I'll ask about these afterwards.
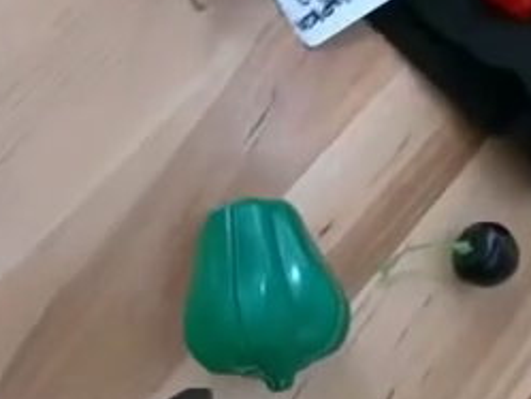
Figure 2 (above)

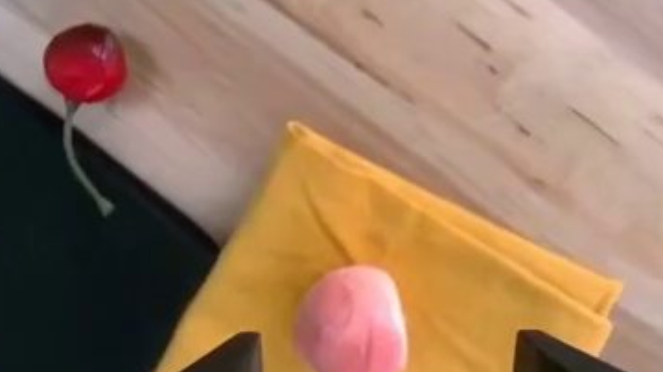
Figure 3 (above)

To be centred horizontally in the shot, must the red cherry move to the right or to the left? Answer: right
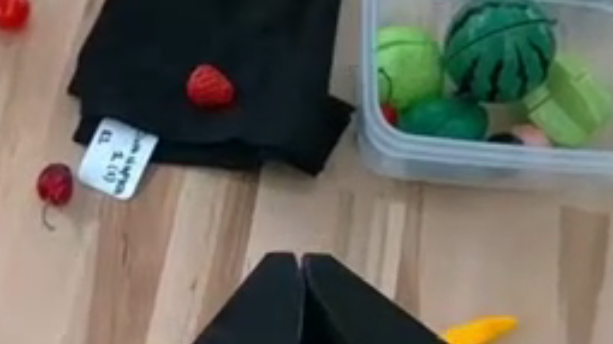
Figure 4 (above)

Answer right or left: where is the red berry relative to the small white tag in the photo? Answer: right
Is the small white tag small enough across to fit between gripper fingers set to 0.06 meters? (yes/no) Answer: yes
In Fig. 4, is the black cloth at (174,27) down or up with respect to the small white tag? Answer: up
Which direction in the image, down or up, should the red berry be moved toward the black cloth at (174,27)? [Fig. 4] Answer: up
